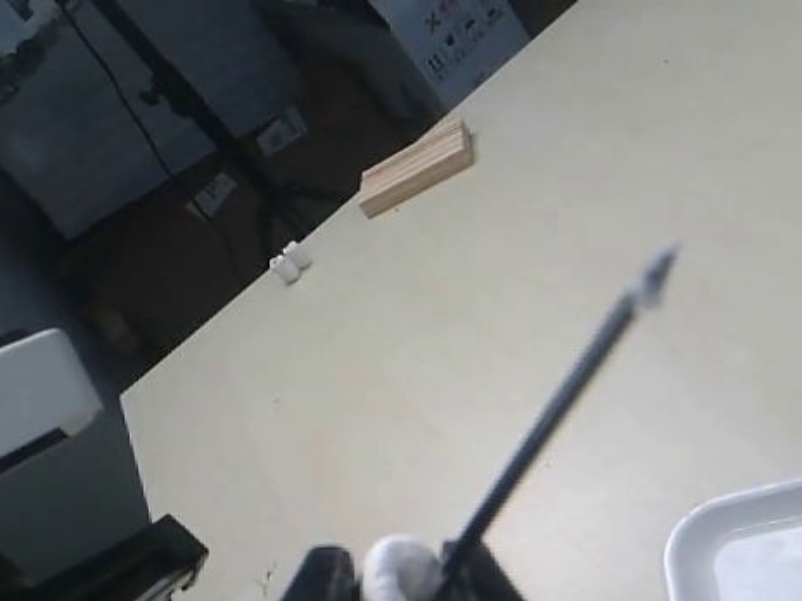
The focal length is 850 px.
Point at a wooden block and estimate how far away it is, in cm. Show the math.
Pixel: (439, 154)
Endpoints: (360, 196), (470, 137)
Size in pixels = sqrt((470 - 360)^2 + (196 - 137)^2) = 125 px
Real size: about 11.3 cm
Depth = focal length * real size / size in pixels = 850 * 11.3 / 125 = 76.8 cm
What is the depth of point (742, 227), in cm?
50.3
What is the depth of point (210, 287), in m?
1.700
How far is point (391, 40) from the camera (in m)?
1.520
